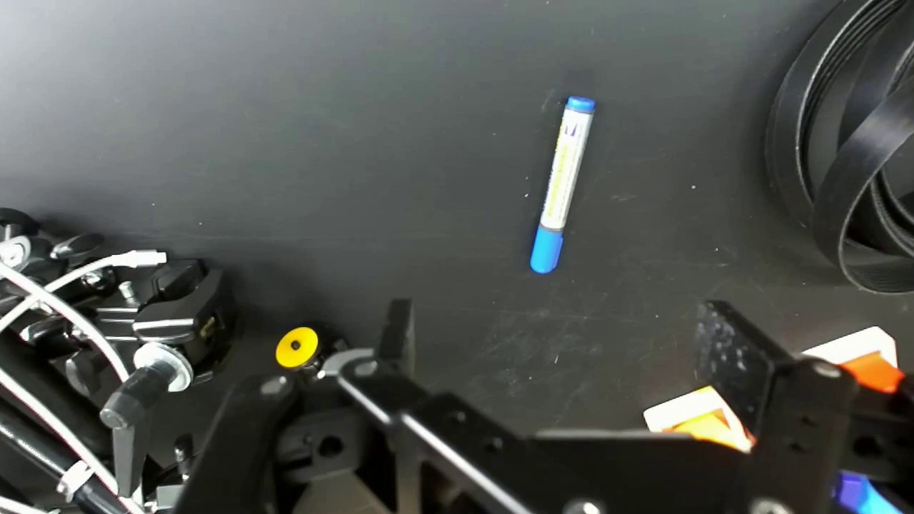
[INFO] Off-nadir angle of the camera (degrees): 29 deg
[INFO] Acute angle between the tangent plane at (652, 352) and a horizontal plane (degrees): 0 deg
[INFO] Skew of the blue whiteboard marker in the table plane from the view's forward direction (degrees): 10 deg
